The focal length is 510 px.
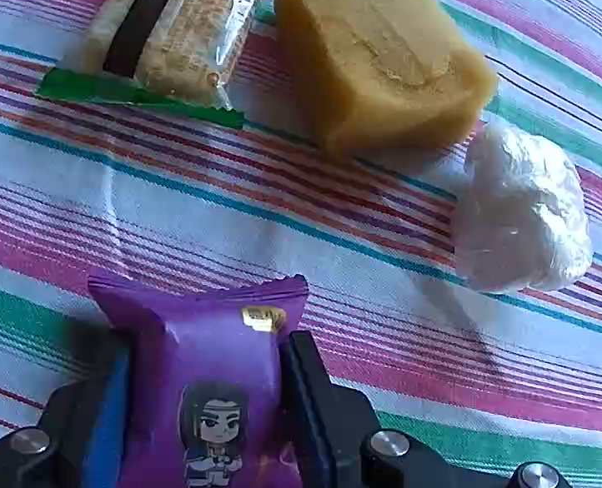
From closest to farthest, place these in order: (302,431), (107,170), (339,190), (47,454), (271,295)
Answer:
(47,454) → (302,431) → (271,295) → (107,170) → (339,190)

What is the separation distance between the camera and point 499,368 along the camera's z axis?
156mm

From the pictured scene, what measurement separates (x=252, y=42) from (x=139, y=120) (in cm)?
5.4

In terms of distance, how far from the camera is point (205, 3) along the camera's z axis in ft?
0.481

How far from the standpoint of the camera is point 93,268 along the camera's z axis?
129 mm

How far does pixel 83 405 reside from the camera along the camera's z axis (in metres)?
0.078

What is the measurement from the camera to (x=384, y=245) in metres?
0.159

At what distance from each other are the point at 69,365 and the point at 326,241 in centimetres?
8.1

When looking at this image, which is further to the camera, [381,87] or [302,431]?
[381,87]

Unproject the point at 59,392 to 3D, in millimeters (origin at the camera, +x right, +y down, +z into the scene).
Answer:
(-42, 28, 82)

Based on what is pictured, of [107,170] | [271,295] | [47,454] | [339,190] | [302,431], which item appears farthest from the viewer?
[339,190]

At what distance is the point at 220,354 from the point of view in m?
0.098

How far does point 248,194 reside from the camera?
151mm

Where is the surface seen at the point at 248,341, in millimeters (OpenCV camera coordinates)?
(-10, 19, 101)

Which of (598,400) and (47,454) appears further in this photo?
(598,400)

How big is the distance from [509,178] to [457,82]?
3.3 centimetres

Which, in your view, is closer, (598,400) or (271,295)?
(271,295)

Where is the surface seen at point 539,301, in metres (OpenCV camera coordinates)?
(0.087, 0.021, 0.171)

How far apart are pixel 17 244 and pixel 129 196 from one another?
3.5cm

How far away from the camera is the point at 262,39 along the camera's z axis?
17.5 centimetres

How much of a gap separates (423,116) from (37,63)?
0.406 feet

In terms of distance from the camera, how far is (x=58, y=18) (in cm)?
15.2

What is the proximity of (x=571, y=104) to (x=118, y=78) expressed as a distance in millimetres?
204
